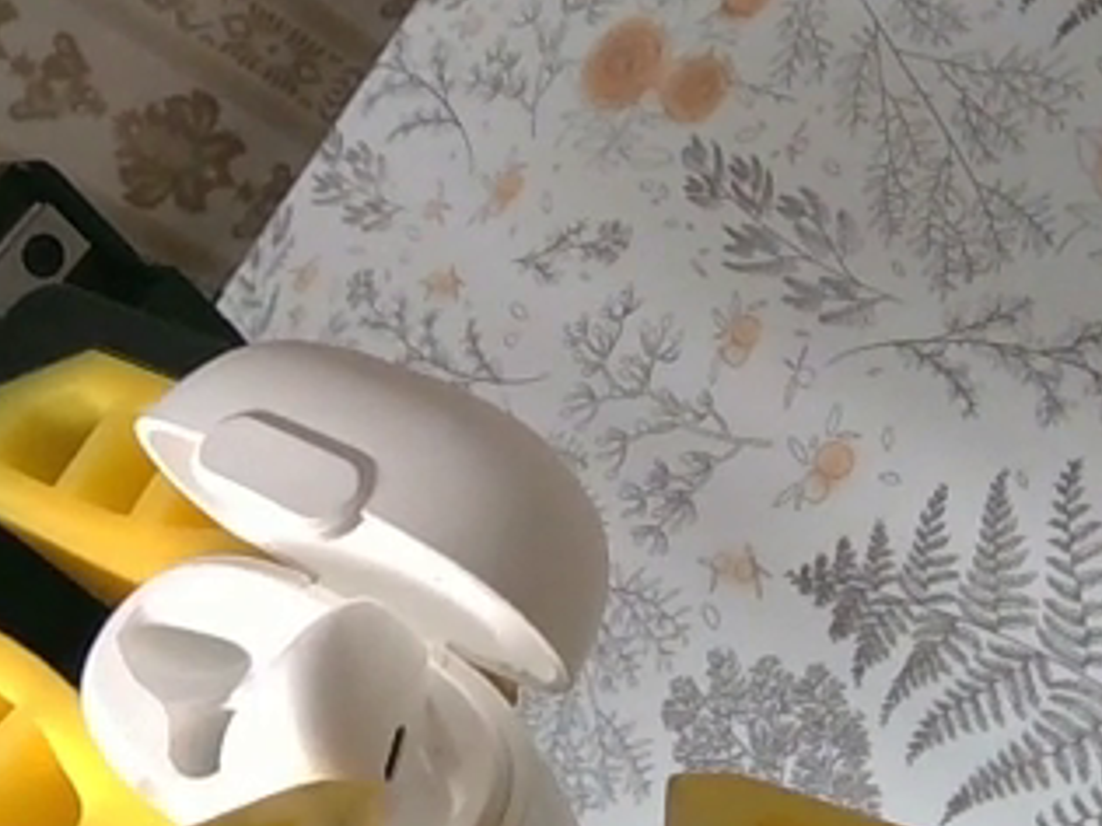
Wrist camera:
Input: Is the horizontal gap from the case lid to the right edge bigger than half the image width? Format: JSON
Output: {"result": "yes"}
Input: Suppose two copies of the case lid slid sideways at the same speed in opposite directions. Which way, right or left, is the one that exits the photo first going? Format: JSON
Output: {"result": "left"}
